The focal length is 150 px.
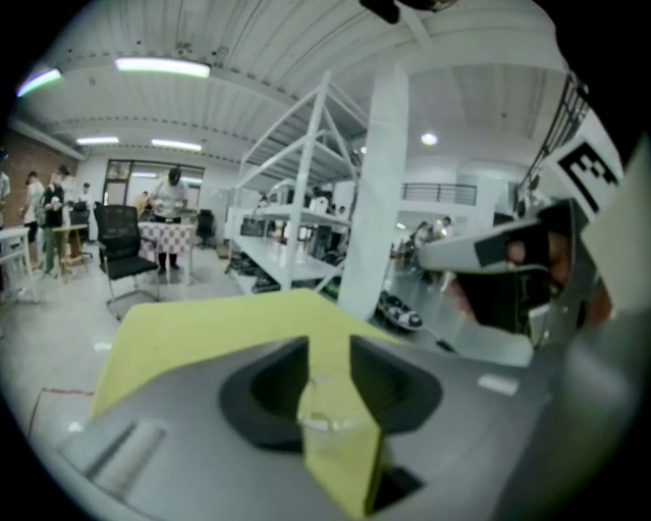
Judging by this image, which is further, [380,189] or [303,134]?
[303,134]

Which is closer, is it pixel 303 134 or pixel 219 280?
pixel 303 134

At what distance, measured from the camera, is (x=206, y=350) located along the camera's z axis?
0.792ft

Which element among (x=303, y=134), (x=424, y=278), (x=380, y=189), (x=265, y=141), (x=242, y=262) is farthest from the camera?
(x=424, y=278)

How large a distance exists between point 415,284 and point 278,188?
2890mm

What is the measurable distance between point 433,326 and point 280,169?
2044 millimetres

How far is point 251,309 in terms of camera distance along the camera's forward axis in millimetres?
427

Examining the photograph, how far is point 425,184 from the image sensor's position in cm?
531.2

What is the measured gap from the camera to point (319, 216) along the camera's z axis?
0.931 m

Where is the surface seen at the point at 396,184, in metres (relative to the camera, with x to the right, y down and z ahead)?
(0.494, -0.532, 0.945)

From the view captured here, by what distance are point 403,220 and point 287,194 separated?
6.463 meters

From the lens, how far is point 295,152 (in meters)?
0.882

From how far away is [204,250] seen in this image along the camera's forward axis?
136.78 inches

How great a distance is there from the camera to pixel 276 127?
1127 millimetres

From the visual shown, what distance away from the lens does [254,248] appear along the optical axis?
1.564 metres

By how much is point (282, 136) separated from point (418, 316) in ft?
6.784

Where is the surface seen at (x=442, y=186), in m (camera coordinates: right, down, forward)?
(4.692, -2.999, 4.919)

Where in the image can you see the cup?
(328, 413)
